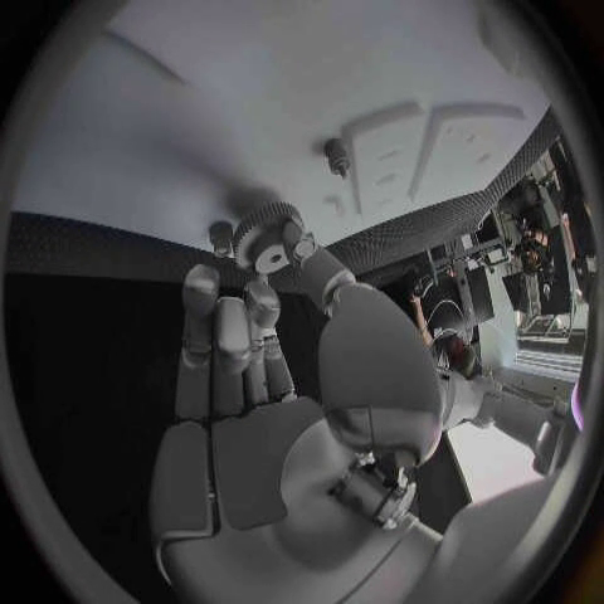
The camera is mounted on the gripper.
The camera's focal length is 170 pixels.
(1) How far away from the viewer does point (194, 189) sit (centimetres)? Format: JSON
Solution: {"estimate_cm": 9.2}
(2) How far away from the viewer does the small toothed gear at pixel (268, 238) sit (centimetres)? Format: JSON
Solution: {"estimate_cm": 11.8}
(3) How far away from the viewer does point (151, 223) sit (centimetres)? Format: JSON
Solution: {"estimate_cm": 10.0}
